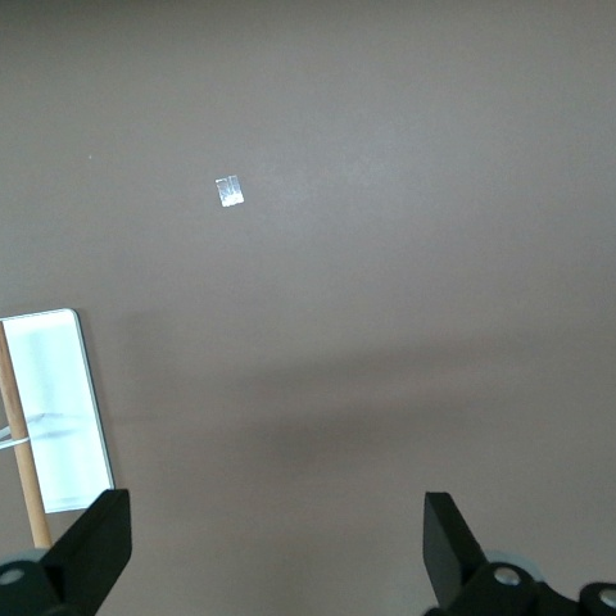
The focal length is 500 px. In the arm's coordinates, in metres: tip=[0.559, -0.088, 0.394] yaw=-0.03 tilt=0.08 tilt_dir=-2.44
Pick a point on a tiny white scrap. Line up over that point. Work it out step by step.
Tiny white scrap: at (230, 191)
Spot straight below the gripper: (323, 317)
Offset right in the picture ≈ -0.102 m
Offset up in the picture ≈ 0.142 m
Picture right, in the arm's axes = (cos(yaw), sin(yaw)) = (cos(-0.03), sin(-0.03)) = (1.000, -0.030)
Picture up, in the arm's axes = (-sin(yaw), cos(yaw)) = (0.030, 1.000)
Move = offset right × picture right + offset up × picture up = -0.102 × (1.000, -0.030) + 0.142 × (0.030, 1.000) = (-0.098, 0.145) m
Target = tip + move = (0.559, -0.088) + (-0.098, 0.145) = (0.461, 0.057) m
Length of the move = √((-0.098)² + 0.145²) = 0.175 m
Lined up already (within 0.02 m)? 0.175 ≥ 0.02, so no
